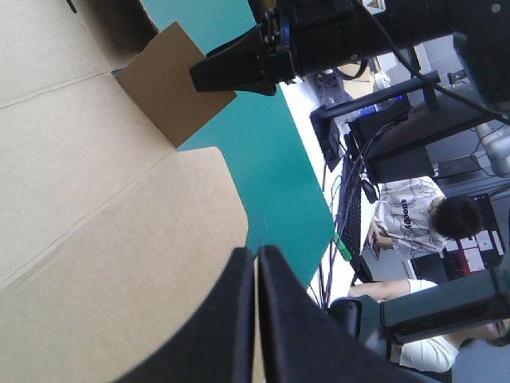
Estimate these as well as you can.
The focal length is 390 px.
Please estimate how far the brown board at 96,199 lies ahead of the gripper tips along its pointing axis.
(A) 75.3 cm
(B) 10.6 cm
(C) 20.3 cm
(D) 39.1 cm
(C) 20.3 cm
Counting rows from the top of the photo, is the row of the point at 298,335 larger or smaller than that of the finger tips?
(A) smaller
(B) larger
(B) larger
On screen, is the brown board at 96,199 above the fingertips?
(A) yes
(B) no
(A) yes
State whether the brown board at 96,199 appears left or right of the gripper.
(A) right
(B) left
(B) left
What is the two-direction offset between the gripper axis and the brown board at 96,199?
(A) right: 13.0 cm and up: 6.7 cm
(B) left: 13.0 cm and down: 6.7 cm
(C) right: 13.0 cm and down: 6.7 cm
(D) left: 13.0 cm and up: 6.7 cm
(B) left: 13.0 cm and down: 6.7 cm
